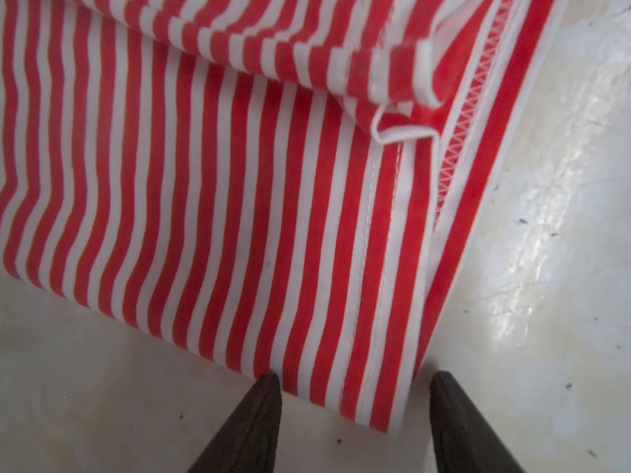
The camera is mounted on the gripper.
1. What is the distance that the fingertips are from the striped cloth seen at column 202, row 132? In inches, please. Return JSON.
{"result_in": 3.4}
